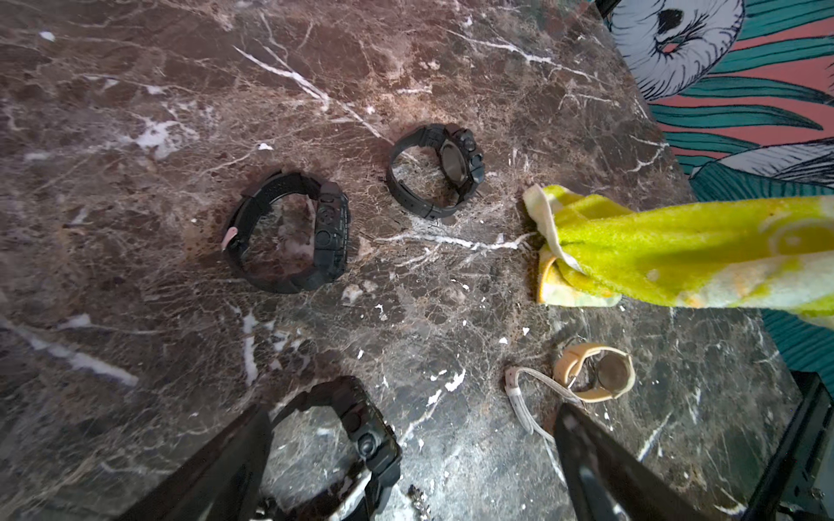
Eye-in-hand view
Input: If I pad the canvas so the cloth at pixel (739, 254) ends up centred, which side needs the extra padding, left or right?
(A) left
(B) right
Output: (B) right
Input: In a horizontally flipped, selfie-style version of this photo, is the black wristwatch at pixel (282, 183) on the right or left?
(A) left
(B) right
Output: (B) right
